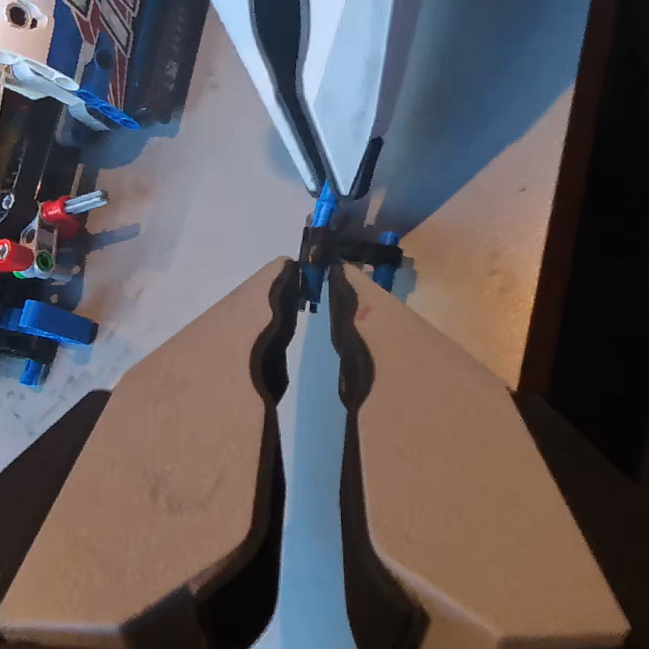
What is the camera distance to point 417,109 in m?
0.166

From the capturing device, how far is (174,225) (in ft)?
0.643

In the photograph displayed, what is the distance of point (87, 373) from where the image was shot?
0.197m

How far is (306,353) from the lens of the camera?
0.164 meters

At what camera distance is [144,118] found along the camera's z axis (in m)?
0.205

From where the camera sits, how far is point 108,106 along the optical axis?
0.648 ft

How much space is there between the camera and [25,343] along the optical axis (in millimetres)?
201
